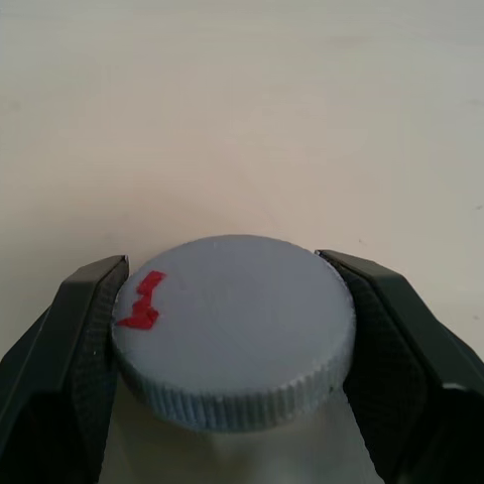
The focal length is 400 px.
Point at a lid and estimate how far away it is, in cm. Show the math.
Position in the image: (233, 327)
Endpoints: (112, 333), (354, 333)
Apparent size = 354 - 112 = 242 px
Actual size ≈ 4.5 cm
Distance = focal length * actual size / apparent size = 400 * 4.5 / 242 = 7.4 cm
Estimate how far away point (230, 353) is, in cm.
6.8
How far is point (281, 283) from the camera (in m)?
0.08
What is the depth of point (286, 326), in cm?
7.2
